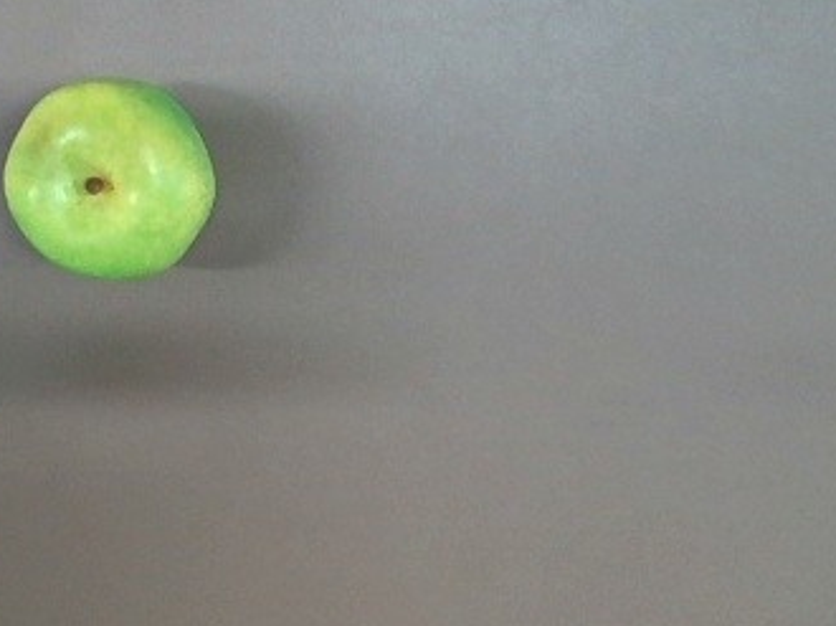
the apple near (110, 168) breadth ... 8 cm
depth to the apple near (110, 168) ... 37 cm
